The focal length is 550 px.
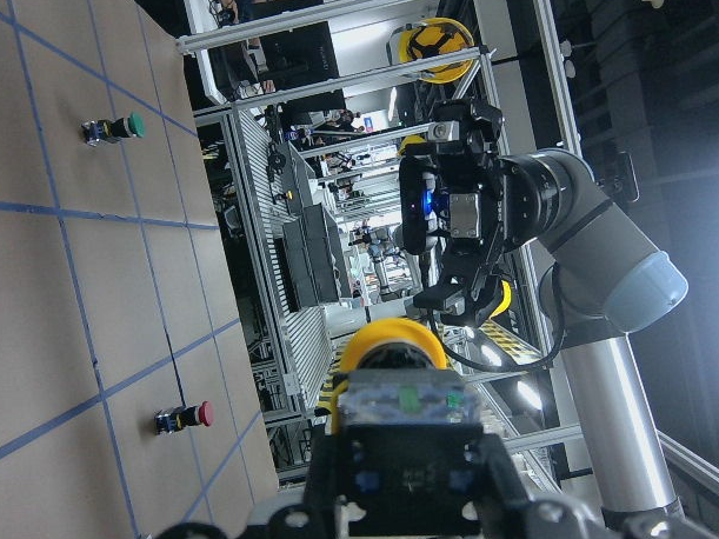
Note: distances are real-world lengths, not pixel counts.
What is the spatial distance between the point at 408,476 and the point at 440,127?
0.24 metres

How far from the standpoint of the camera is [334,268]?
2216mm

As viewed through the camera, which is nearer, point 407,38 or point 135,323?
point 135,323

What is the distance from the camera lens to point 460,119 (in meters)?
0.33

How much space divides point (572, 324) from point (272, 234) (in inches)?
65.14

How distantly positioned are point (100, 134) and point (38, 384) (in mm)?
390

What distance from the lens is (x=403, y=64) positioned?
196.0 centimetres

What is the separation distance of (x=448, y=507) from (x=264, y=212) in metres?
2.00

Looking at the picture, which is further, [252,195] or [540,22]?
[252,195]

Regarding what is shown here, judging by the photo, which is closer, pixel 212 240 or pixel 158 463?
pixel 158 463

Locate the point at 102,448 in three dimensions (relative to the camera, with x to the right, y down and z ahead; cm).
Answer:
(-31.6, 22.1, 67.4)

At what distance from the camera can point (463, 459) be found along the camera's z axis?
0.425 feet

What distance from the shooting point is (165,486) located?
81.2 cm

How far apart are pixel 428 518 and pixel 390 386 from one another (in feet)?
0.11

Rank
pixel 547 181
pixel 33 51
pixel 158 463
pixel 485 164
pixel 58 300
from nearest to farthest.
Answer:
1. pixel 485 164
2. pixel 547 181
3. pixel 58 300
4. pixel 33 51
5. pixel 158 463

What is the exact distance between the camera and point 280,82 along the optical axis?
2.47 meters

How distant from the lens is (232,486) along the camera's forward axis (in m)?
1.09

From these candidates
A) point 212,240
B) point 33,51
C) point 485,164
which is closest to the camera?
point 485,164

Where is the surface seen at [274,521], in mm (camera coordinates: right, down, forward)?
(-17, 51, 111)

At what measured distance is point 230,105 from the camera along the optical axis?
6.611 feet

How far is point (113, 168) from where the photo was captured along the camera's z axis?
2.865 ft

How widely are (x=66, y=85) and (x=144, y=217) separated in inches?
9.71

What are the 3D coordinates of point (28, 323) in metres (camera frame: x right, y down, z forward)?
(-0.355, 0.058, 0.588)
